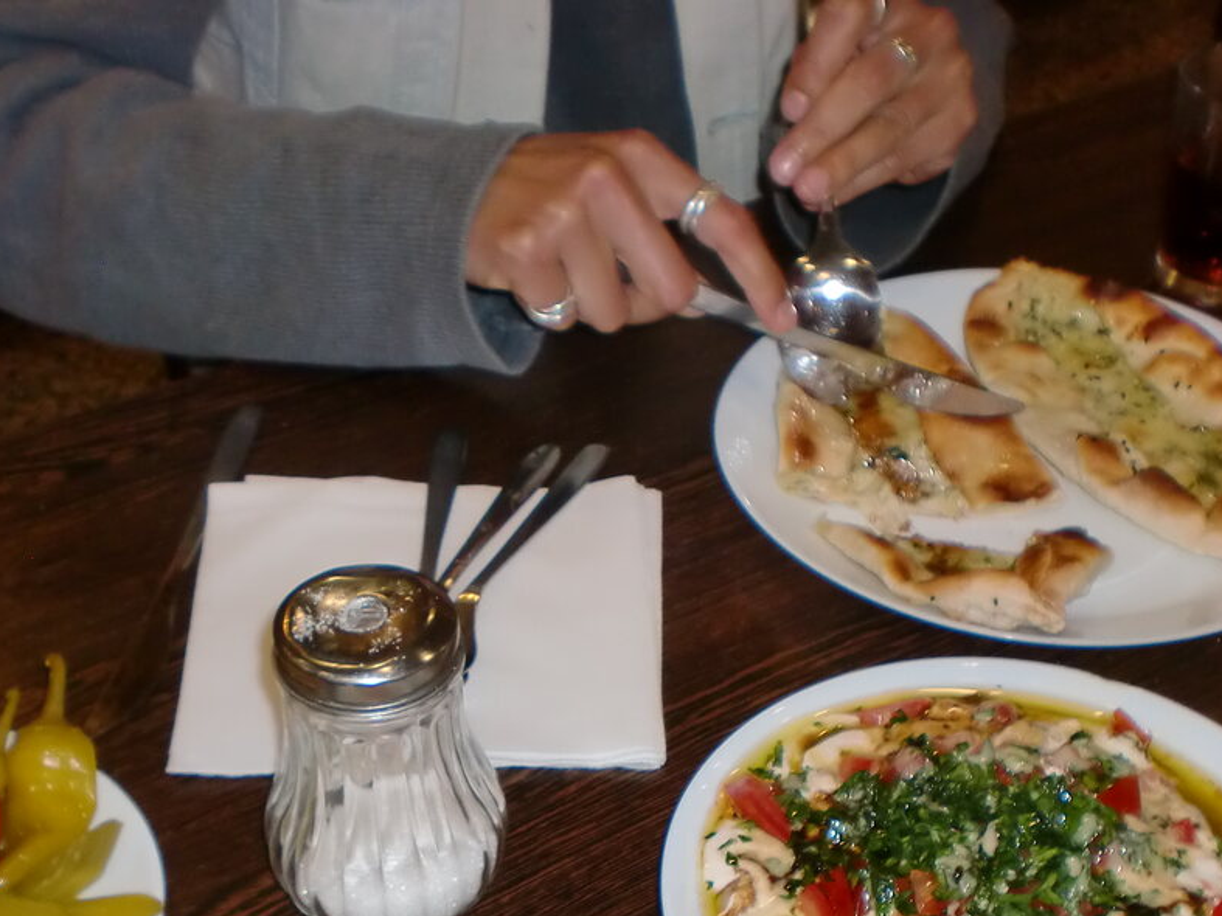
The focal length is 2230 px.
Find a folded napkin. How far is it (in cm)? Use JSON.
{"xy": [525, 621], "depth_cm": 80.0}
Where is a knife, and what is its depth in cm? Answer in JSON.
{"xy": [870, 364], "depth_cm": 87.5}
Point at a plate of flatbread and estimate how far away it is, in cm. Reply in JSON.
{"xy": [1067, 478], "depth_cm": 88.8}
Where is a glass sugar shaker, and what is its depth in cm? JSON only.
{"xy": [376, 756], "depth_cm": 67.2}
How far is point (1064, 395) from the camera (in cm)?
91.7
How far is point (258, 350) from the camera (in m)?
0.90
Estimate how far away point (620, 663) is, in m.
0.79
